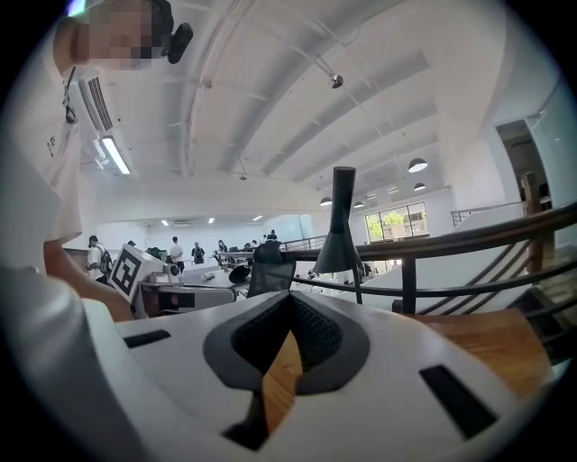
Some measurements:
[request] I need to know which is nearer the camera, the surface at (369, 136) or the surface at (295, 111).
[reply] The surface at (295, 111).
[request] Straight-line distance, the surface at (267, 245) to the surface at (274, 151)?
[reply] 12.7 feet.
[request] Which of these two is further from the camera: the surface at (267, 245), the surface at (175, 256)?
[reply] The surface at (175, 256).
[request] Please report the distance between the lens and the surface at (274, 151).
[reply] 13.0 feet.
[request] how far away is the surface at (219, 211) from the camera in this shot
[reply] 13.8 feet.
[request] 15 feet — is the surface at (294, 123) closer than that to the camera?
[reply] Yes.
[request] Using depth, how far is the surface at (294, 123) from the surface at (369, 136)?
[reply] 7.9 feet.
